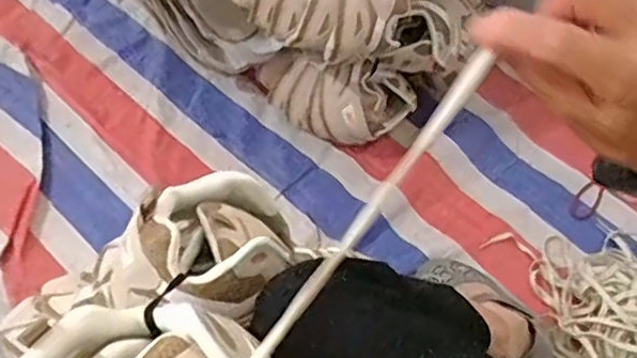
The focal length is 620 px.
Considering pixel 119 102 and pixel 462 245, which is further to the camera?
pixel 119 102

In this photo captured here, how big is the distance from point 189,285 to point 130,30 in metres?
0.831

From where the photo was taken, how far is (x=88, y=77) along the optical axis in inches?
44.29

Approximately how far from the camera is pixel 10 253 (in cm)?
93.9

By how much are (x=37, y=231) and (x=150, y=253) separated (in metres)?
0.562

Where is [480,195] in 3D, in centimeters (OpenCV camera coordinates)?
(23.7, 2.3, 88.5)

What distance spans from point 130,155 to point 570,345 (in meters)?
0.696

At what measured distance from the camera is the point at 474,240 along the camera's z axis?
0.850 meters

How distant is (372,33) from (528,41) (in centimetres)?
53.1

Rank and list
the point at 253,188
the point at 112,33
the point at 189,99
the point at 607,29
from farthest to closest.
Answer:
1. the point at 112,33
2. the point at 189,99
3. the point at 253,188
4. the point at 607,29

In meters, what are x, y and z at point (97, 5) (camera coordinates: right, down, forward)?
(-0.395, -0.319, 1.216)

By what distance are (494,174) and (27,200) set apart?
0.682m

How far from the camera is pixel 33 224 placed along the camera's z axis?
0.964 m

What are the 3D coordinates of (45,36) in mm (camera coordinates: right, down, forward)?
(-468, -251, 1179)

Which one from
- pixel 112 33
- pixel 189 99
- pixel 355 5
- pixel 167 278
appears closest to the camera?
pixel 167 278

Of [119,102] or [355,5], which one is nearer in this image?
[355,5]

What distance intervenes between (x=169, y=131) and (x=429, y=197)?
433 mm

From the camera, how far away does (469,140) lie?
91.2cm

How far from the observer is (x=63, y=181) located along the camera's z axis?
3.300 ft

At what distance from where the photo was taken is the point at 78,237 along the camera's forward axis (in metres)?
0.948

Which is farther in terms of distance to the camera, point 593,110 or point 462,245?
point 462,245

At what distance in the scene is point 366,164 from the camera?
3.093 feet

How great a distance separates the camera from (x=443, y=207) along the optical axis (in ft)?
2.873
